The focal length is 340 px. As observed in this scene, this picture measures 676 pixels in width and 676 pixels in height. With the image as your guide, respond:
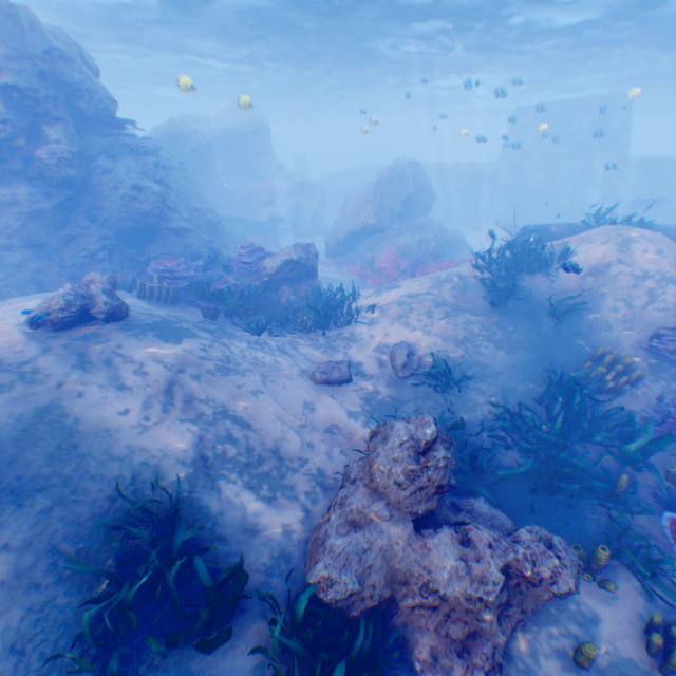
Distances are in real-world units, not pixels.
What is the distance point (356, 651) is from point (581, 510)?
4703 mm

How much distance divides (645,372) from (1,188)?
1925 cm

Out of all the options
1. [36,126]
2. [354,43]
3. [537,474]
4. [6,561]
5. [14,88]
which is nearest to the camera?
[6,561]

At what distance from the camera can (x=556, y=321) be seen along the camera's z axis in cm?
995

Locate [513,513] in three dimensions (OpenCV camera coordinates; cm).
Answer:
(313, 313, 602)

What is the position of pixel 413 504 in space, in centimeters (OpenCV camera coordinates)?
(103, 227, 462)

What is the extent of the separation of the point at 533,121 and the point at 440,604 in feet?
130

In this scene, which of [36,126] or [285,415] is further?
[36,126]

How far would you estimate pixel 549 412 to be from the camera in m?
7.89

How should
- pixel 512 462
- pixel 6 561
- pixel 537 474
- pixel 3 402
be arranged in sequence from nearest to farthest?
pixel 6 561 < pixel 3 402 < pixel 537 474 < pixel 512 462

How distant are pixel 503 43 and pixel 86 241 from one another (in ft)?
88.6

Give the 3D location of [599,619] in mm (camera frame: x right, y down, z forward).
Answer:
(3571, 3845, 4617)

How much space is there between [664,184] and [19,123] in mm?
39563

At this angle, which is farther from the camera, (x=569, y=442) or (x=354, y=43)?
(x=354, y=43)

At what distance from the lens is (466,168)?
109 feet

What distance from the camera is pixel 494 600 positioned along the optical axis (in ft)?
12.9

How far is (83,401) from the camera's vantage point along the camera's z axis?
587cm

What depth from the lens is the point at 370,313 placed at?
11258 mm

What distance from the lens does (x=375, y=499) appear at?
4.71 m

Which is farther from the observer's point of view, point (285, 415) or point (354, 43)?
point (354, 43)

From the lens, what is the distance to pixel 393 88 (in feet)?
113

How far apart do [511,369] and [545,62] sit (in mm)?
29582

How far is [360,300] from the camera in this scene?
1255cm
